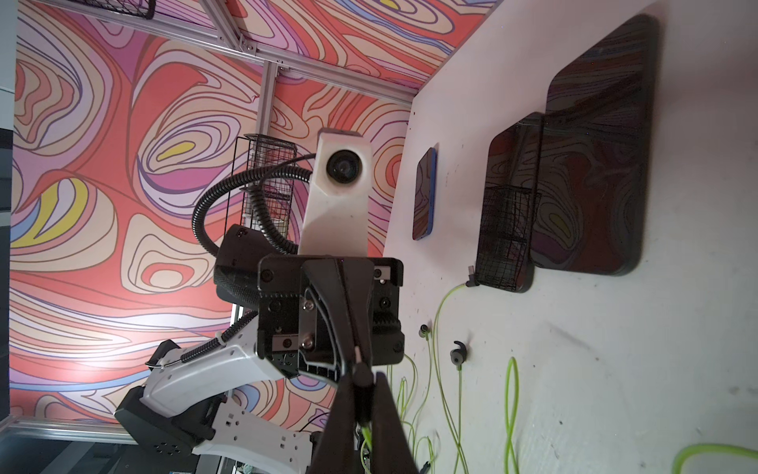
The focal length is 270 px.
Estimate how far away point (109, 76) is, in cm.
63.7
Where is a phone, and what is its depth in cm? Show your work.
Position in the image: (427, 165)
Edge pixels: (422, 238), (428, 150)
Size in the image = sqrt((428 - 422)^2 + (238 - 150)^2) = 88 px
Physical size ≈ 15.4 cm
Distance = focal length * physical size / size in the image = 270 * 15.4 / 88 = 47.2 cm
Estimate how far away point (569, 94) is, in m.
0.208
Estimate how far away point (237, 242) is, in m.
0.240
